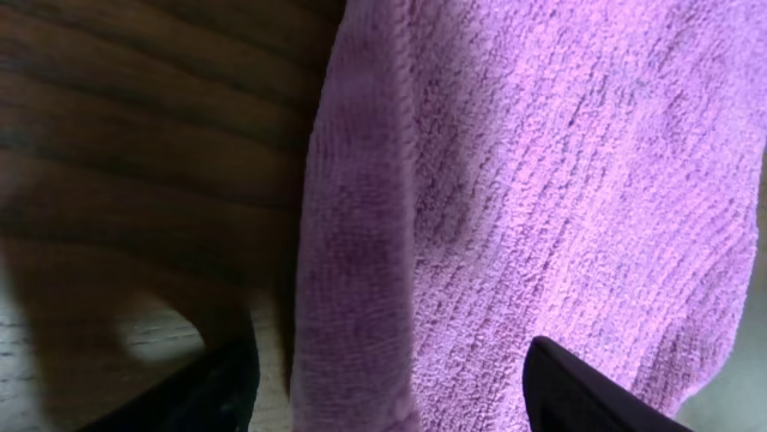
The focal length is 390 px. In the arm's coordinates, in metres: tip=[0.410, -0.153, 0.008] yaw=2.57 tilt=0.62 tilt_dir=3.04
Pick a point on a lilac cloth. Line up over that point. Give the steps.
Lilac cloth: at (542, 127)
Where the gripper would land: (349, 326)
Offset right in the image ≈ 0.071 m
Offset up in the image ≈ 0.056 m
Image right, in the arm's axes = (cos(yaw), sin(yaw)) = (cos(2.57), sin(2.57)) = (-0.841, 0.541)
Image up, in the arm's axes = (-sin(yaw), cos(yaw)) = (-0.541, -0.841)
Move = offset right * image right + offset up * image up = 0.071 * (-0.841, 0.541) + 0.056 * (-0.541, -0.841) = (-0.090, -0.009) m
Goal = tip + move = (0.410, -0.153) + (-0.090, -0.009) = (0.320, -0.162) m
Distance to move = sqrt((-0.090)^2 + (-0.009)^2) = 0.090 m
Lined up before moving (within 0.02 m)? 0.090 >= 0.02, so no
